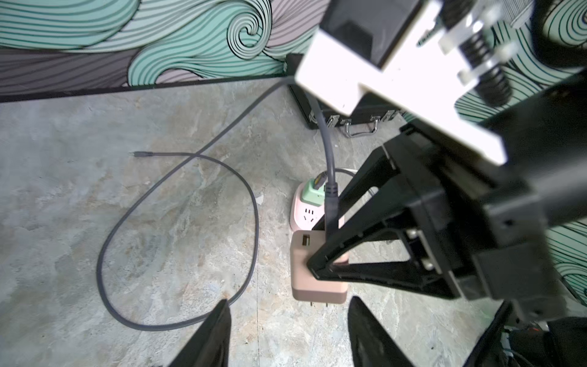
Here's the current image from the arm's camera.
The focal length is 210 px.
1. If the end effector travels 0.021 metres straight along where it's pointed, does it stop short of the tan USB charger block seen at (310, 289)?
yes
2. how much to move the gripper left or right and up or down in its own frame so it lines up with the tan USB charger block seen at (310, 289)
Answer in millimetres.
right 15 millimetres; down 39 millimetres
